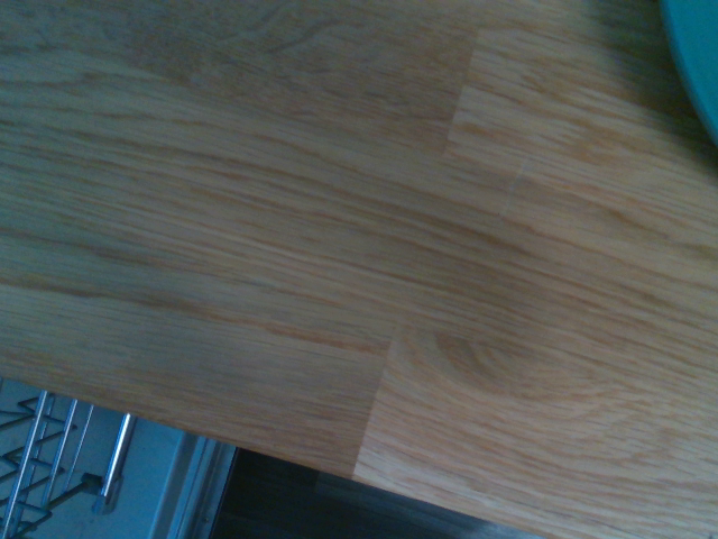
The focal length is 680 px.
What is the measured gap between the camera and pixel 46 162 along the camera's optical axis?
8.38 inches

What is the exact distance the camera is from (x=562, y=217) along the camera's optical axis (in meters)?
0.211

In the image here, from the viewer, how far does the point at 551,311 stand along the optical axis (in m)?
0.211

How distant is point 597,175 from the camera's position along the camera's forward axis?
212mm

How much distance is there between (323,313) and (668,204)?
0.366 feet

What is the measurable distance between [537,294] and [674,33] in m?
0.086

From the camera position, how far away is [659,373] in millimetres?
210

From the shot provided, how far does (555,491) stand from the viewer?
0.209m

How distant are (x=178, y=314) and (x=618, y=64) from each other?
0.515 feet

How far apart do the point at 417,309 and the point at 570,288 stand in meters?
0.047

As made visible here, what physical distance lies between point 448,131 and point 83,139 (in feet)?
0.372

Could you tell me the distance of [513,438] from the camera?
210 millimetres

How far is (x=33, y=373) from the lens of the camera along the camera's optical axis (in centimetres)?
21.1

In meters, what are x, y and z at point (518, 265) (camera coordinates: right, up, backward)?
(0.049, -0.001, -0.211)

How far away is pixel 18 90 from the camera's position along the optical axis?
214mm

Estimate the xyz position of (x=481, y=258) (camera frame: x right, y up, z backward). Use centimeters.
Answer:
(3.8, 0.1, -21.1)

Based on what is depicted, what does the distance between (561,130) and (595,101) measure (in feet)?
0.045

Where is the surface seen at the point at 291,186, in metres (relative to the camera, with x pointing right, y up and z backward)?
(-0.022, 0.024, -0.212)
